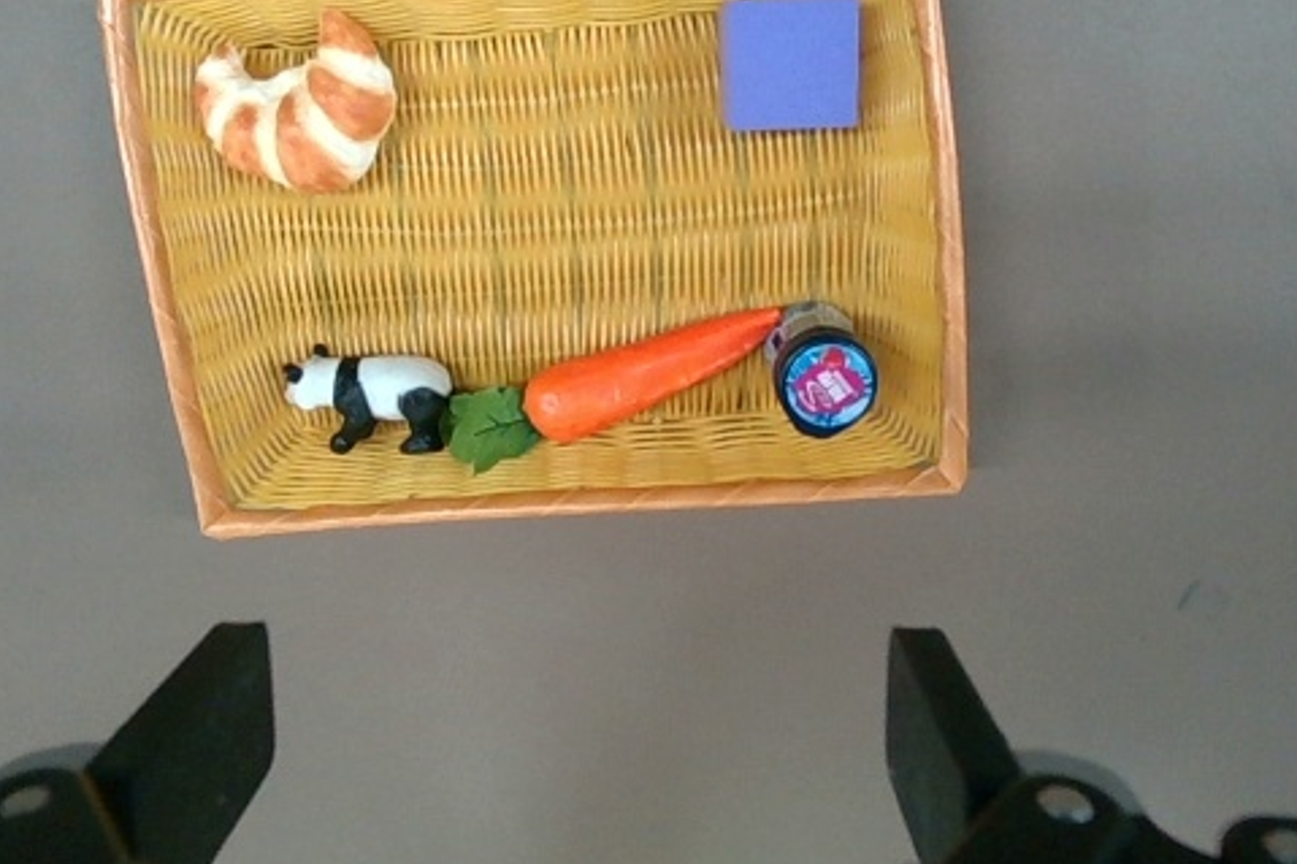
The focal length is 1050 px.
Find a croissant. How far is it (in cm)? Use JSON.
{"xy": [307, 125], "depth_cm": 51.1}
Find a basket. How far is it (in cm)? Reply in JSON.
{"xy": [561, 201], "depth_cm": 56.1}
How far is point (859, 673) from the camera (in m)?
0.613
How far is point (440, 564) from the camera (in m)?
0.606
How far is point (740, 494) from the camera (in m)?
0.523
